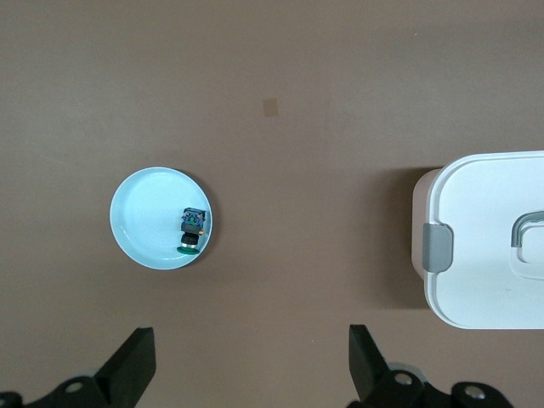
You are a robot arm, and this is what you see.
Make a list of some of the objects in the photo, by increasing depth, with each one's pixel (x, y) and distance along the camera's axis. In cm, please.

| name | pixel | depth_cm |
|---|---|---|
| white plastic storage box | [478, 230] | 42.4 |
| small toy figure | [193, 219] | 57.2 |
| light blue plate | [147, 208] | 60.0 |

